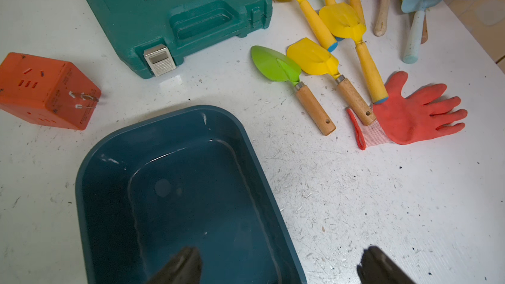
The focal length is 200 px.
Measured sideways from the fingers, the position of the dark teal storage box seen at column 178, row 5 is 15.0 centimetres left.
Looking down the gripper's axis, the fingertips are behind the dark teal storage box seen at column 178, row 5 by 28.4 centimetres.
